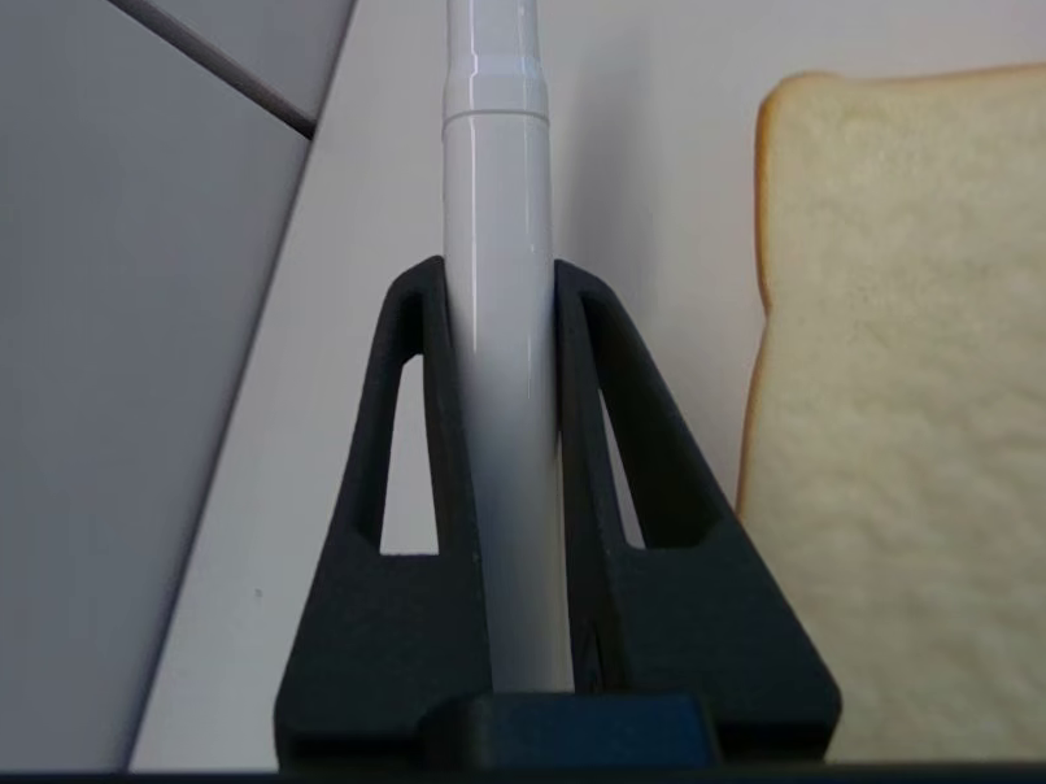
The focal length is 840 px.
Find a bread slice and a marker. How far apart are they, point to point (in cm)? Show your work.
Bread slice: pixel (1003, 451), depth ~ 11.2 cm
Marker: pixel (496, 117), depth ~ 12.5 cm
Gap in the image plane ~ 8.3 cm
Depth gap = 12.5 - 11.2 = 1.3 cm
Straight-line distance = sqrt(gap in the image plane**2 + depth gap**2) = sqrt(8.3**2 + 1.3**2) = 8.4 cm
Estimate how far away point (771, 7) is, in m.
0.170
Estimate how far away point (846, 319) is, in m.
0.127
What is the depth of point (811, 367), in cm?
12.8
